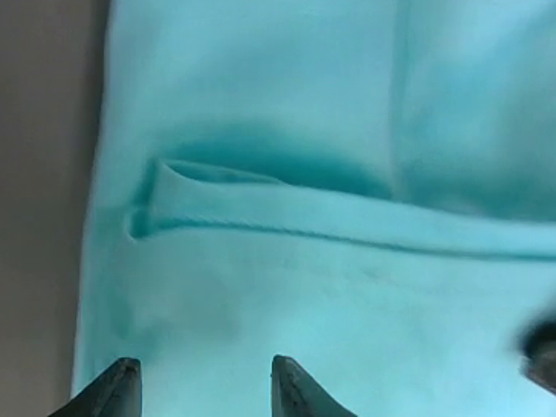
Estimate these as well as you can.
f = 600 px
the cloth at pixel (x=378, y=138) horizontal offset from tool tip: 4.5 cm right
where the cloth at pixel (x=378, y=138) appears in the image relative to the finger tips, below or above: above
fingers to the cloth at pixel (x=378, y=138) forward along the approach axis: 5.2 cm
